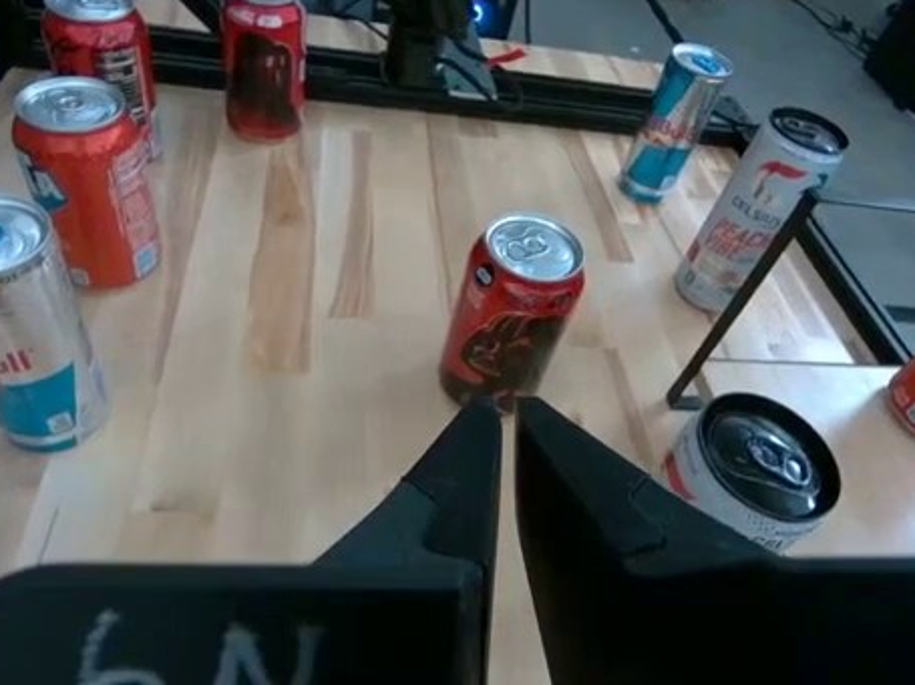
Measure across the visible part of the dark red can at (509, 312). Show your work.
Real size ≈ 5.9 cm
Opposite edges: (458, 297), (563, 328)
Apparent size = √((563 - 458)² + (328 - 297)²) = 109 px
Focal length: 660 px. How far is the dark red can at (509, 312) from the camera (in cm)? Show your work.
Distance from the camera = focal length × real size / apparent size = 660 × 5.9 / 109 = 35.7 cm
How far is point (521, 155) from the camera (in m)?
0.630
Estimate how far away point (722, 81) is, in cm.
52.8
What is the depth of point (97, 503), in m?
0.335
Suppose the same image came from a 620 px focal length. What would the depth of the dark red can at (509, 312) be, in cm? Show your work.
Distance from the camera = focal length × real size / apparent size = 620 × 5.9 / 109 = 33.6 cm
